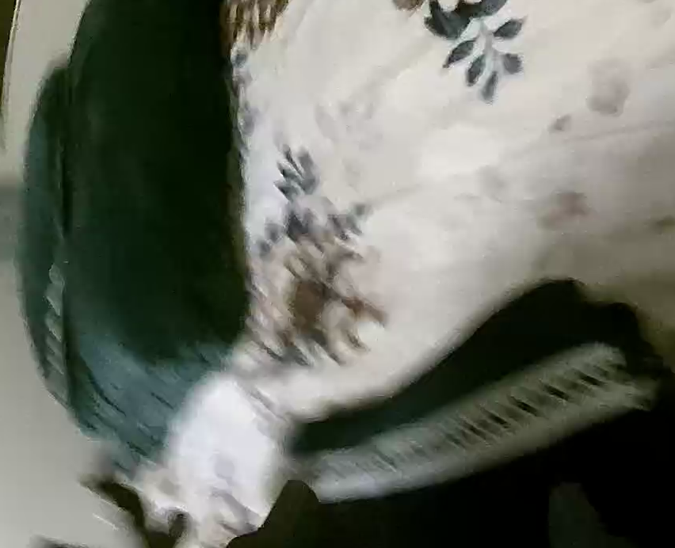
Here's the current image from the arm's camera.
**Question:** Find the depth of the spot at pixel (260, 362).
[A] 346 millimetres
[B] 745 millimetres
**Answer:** [A]

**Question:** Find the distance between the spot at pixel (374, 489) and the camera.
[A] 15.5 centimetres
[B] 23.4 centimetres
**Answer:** [B]

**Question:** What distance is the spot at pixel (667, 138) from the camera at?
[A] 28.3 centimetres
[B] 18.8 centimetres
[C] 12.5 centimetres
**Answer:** [C]

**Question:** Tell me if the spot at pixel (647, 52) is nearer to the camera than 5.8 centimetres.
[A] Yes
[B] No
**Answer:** [B]

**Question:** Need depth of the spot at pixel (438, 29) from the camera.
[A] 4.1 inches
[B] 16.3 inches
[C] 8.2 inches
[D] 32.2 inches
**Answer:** [C]

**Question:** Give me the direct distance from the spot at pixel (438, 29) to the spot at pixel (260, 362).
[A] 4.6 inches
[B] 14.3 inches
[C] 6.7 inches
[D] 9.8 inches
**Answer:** [D]

